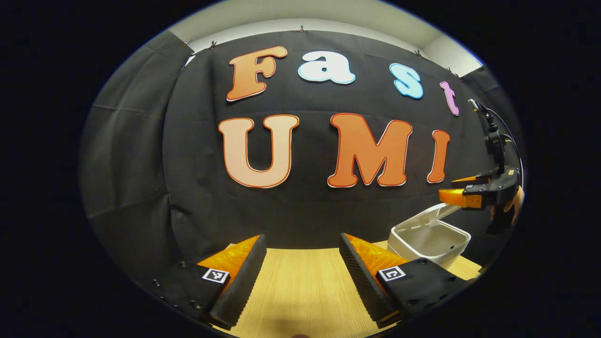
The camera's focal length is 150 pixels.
Q1. Depth estimate for the spot at pixel x=275, y=226, please. [mm]
A1. The spot at pixel x=275, y=226 sits about 572mm away.

Q2. I'd like the distance from the camera to the spot at pixel x=259, y=133. [mm]
A2. It's about 537mm away.

Q3. So how far away from us is the wooden desk at x=305, y=281 in this picture in mm?
A3. 377mm from the camera.

Q4. What distance separates the wooden desk at x=305, y=281 from the spot at pixel x=192, y=121 in mm?
A4. Estimated: 836mm.

